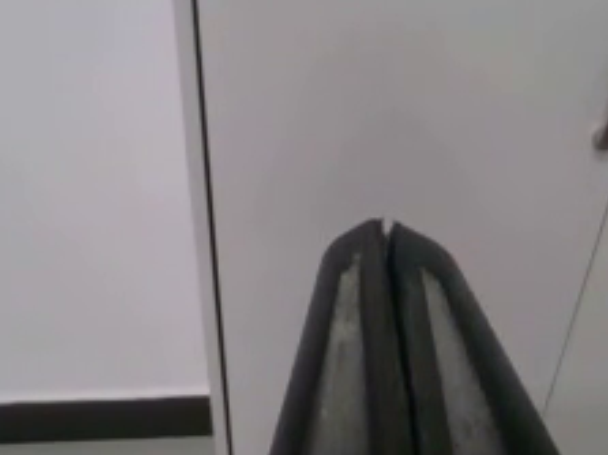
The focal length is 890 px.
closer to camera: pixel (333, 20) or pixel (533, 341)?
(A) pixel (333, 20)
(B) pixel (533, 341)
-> (A)
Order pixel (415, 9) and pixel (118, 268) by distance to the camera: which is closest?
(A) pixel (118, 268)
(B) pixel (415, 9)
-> (B)
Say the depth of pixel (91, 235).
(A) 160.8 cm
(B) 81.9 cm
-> (B)
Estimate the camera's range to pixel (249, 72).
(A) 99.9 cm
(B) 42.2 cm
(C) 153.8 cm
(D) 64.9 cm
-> (B)
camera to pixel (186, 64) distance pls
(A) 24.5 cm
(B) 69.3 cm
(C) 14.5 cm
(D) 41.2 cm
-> (D)
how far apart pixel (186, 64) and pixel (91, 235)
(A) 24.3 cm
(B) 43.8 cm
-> (B)
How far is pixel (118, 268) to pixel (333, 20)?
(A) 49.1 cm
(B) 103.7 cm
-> (A)
